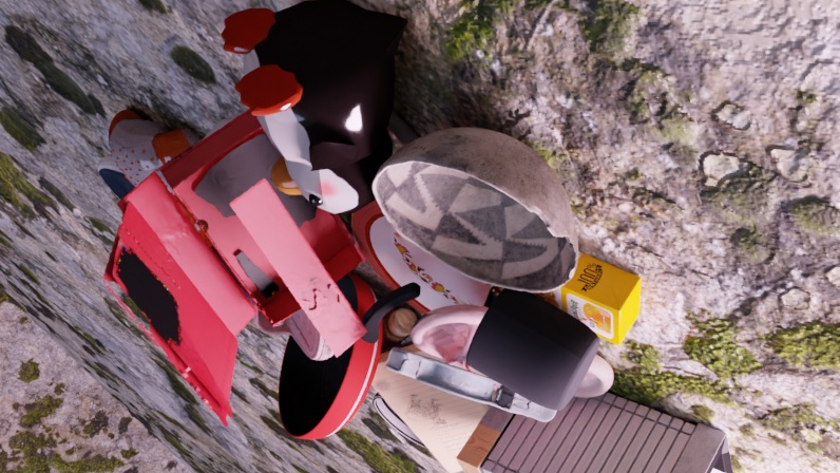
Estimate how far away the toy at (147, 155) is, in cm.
120.7
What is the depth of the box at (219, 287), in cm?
98.6
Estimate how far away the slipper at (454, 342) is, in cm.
98.8
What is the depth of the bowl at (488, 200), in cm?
80.0
